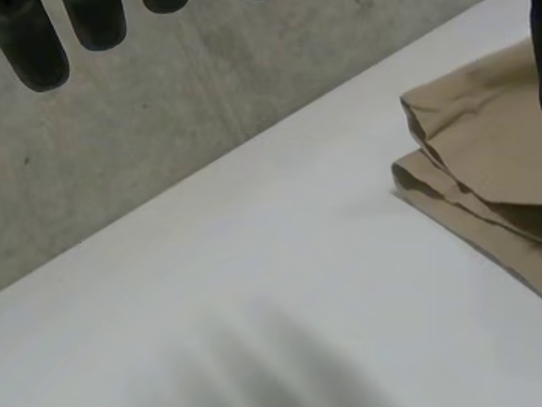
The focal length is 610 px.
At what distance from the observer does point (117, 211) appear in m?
0.650

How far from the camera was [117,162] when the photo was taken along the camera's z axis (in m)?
0.643

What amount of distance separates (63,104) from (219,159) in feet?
0.563

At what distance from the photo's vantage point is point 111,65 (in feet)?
2.045

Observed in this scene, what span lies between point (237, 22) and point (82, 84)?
0.593 feet

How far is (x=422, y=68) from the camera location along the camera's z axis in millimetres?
657

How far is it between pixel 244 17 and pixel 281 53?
0.058m

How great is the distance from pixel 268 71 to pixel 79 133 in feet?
0.723

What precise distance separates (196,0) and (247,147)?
16.3 centimetres

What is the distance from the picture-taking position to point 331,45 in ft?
2.357

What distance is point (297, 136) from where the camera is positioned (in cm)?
62.7

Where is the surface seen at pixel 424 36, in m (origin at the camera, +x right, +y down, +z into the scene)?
(0.193, -0.210, 0.763)

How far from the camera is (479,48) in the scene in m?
0.643

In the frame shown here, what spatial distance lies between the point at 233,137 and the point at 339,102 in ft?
0.412

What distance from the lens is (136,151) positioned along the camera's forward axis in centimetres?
64.8

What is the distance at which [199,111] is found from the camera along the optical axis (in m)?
0.669

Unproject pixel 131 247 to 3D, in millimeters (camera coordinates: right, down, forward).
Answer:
(-130, 41, 565)

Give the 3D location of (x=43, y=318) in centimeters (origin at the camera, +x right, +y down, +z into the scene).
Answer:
(-19.3, 9.8, 51.3)
